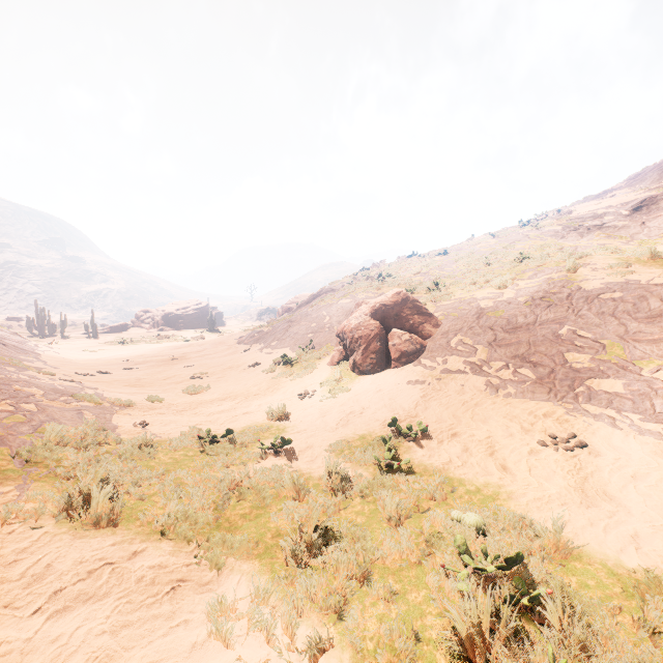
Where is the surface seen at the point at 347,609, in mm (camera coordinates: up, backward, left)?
(-2761, -3291, -159)

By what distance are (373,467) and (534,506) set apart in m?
2.53

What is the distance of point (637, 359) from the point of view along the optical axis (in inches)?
290

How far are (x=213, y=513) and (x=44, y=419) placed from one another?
4.17 meters

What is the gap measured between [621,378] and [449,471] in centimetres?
461

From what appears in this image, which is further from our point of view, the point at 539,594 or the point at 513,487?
the point at 513,487

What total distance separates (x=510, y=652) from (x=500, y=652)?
9 centimetres

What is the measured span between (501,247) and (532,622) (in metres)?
19.7

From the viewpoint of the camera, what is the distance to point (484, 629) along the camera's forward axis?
2891mm

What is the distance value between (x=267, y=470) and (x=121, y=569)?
2771 millimetres

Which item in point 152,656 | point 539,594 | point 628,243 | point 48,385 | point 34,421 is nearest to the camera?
point 152,656

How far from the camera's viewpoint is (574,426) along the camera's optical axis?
654 centimetres

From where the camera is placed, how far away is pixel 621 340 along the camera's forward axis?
804cm

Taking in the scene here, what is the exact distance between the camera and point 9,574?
315 cm

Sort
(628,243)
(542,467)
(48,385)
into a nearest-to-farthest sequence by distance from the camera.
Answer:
(542,467) < (48,385) < (628,243)

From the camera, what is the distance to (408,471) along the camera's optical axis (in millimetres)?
5867

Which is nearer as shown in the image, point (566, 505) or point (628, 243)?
point (566, 505)

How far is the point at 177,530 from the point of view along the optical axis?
404 cm

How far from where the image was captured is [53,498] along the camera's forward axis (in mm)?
4262

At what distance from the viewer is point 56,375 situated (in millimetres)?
12734

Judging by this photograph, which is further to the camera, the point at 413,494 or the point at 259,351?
the point at 259,351

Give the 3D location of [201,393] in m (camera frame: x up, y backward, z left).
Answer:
(-2.27, -12.23, 4.80)

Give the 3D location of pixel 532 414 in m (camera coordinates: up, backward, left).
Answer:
(-1.80, -7.14, -4.34)
